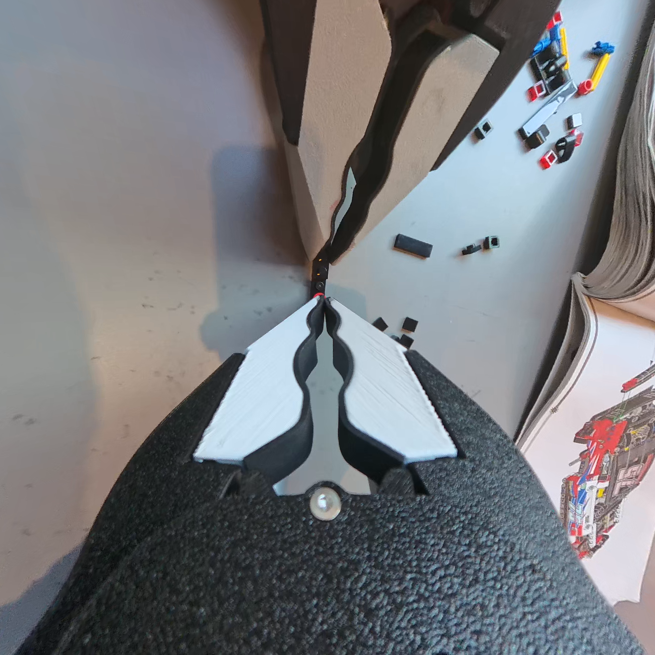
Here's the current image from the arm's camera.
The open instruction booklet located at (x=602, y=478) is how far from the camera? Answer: The open instruction booklet located at (x=602, y=478) sits about 23.0 centimeters away.
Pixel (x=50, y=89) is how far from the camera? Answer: Pixel (x=50, y=89) sits about 12.3 centimeters away.
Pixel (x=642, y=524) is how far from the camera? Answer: Pixel (x=642, y=524) sits about 25.4 centimeters away.
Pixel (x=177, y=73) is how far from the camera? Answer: Pixel (x=177, y=73) sits about 13.3 centimeters away.
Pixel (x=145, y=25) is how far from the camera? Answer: Pixel (x=145, y=25) sits about 12.7 centimeters away.
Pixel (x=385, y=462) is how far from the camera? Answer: Pixel (x=385, y=462) sits about 6.6 centimeters away.
